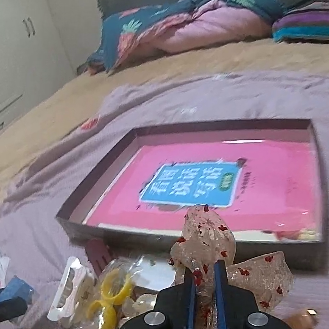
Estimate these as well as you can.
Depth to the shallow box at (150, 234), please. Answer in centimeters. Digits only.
23.5
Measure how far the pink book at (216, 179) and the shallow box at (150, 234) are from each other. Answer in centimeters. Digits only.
12.8
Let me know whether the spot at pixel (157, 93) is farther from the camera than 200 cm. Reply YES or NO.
NO
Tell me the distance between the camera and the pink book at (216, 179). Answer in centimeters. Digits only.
32.5
